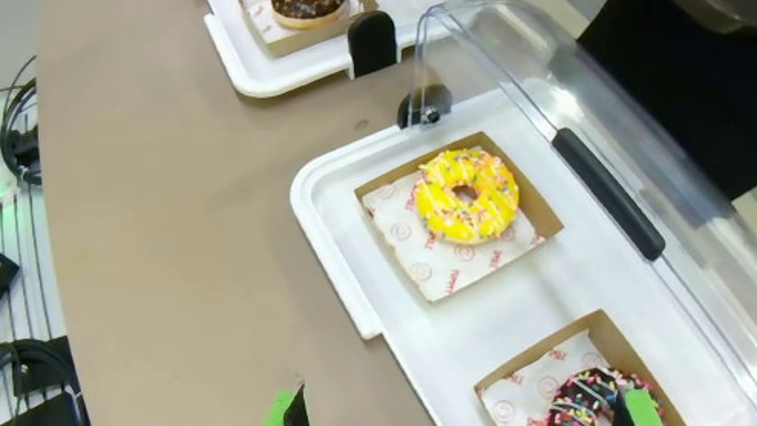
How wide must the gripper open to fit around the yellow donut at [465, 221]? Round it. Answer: 4 inches
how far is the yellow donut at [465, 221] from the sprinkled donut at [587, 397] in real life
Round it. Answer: 7 inches
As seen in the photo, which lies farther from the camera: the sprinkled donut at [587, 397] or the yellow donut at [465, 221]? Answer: the yellow donut
